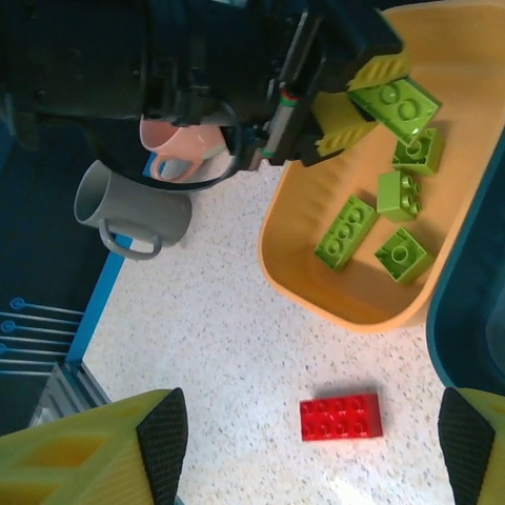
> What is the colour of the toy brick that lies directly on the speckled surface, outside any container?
The toy brick lying on the speckled surface is red.
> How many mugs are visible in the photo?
Two mugs
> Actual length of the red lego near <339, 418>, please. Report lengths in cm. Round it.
6
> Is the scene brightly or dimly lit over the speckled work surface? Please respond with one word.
Brightly
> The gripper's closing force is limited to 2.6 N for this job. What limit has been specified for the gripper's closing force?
The gripper's closing force is limited to 2.6 N.
